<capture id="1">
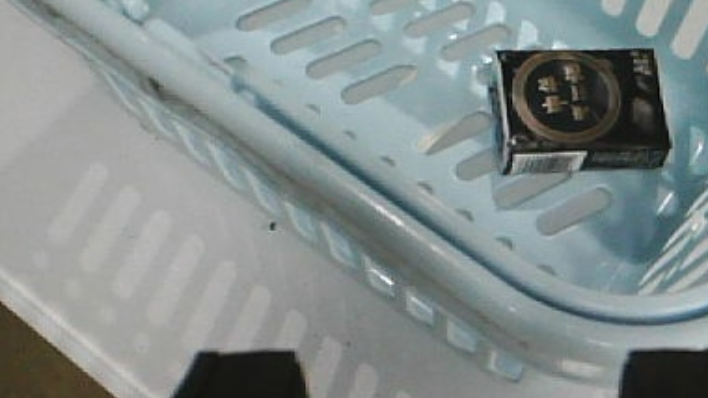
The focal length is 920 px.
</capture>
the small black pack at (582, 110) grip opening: 7.5 centimetres
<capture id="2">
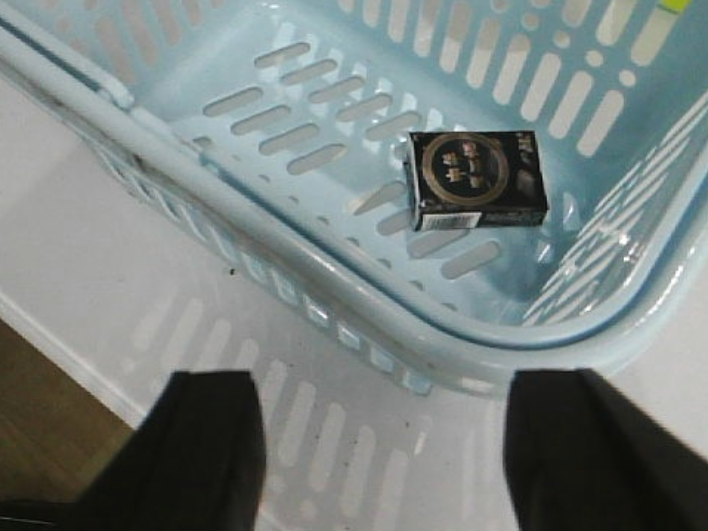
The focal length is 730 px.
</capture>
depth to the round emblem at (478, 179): 39.9 centimetres
